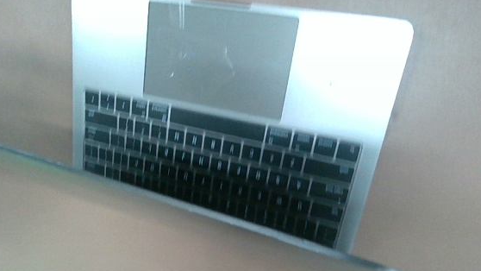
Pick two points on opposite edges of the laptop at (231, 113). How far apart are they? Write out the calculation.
Actual size ≈ 18.7 cm
Edge pixels: (220, 219), (243, 4)
Apparent size = √((243 − 220)² + (219 − 4)²) = 216 px
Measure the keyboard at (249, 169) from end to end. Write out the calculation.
Actual size ≈ 26.9 cm
Edge pixels: (84, 124), (347, 196)
Apparent size = √((347 − 84)² + (196 − 124)²) = 273 px
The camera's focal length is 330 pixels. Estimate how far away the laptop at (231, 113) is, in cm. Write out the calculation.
Distance from the camera = focal length × actual size ÷ apparent size = 330 × 18.7 ÷ 216 = 28.6 cm
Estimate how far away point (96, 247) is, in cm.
38.9
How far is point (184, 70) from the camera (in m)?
0.29
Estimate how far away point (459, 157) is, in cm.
25.4
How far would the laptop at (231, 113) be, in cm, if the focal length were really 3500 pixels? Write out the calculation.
Distance from the camera = focal length × actual size ÷ apparent size = 3500 × 18.7 ÷ 216 = 303.0 cm
